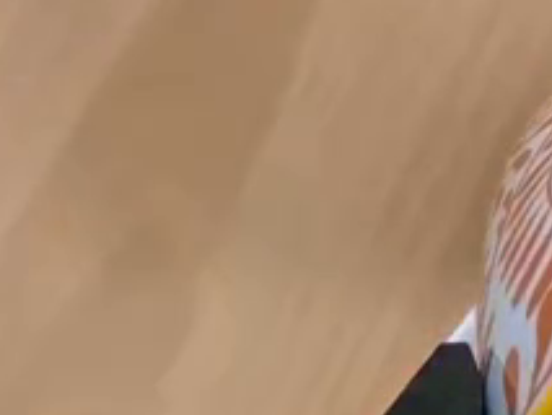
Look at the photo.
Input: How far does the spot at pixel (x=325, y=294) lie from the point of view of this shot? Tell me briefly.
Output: 19.0 centimetres from the camera.
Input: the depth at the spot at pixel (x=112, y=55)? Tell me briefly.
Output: 18.3 centimetres or so.
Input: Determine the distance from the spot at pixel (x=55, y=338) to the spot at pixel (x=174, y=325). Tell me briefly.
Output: They're about 2.5 centimetres apart.
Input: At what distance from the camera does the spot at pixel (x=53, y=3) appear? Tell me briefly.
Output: Roughly 18.2 centimetres from the viewpoint.
